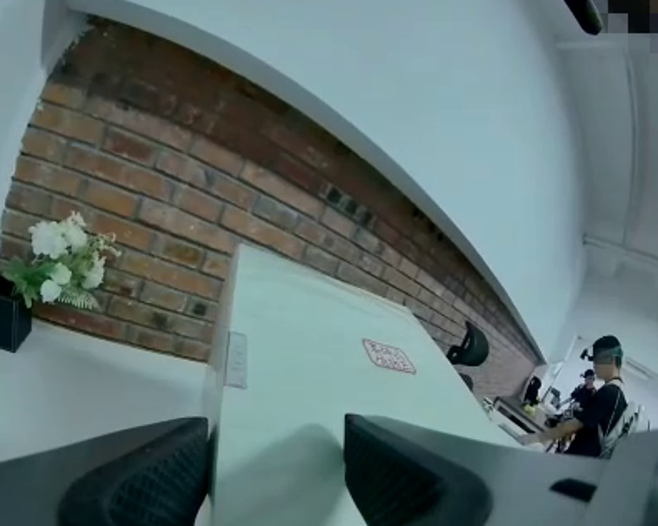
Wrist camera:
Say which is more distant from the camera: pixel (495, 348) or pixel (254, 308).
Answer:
The more distant is pixel (495, 348).
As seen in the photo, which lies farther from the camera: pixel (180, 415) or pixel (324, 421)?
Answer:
Pixel (180, 415) is further.
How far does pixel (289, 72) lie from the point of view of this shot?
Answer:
I'd estimate 42.4 centimetres.
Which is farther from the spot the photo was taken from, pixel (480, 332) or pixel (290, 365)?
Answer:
I think pixel (480, 332).
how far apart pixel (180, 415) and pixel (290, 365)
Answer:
Just about 48.1 centimetres.
